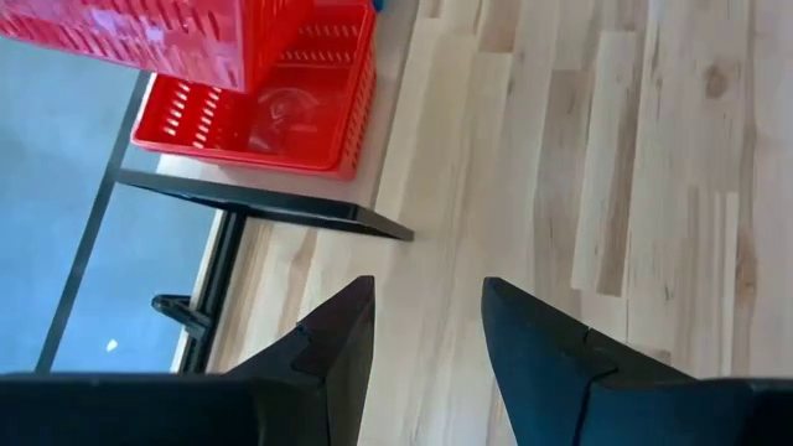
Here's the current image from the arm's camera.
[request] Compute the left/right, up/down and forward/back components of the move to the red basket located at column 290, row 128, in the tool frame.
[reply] Left 9.6 cm, then up 2.1 cm, then forward 22.4 cm
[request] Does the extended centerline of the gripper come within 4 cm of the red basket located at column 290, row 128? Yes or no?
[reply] No
